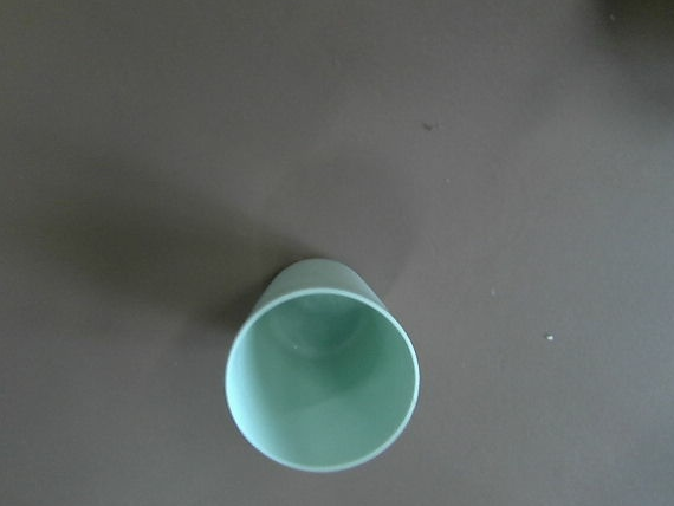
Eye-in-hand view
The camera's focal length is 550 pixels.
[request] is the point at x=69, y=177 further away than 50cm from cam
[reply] No
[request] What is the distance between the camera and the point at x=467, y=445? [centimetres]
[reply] Around 32.1cm
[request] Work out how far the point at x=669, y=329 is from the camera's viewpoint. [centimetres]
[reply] Around 30.9cm
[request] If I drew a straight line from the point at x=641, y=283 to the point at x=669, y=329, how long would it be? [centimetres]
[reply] Around 3.5cm
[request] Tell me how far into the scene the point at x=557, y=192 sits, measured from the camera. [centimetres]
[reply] Around 28.5cm
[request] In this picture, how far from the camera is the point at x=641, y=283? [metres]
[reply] Around 0.301m
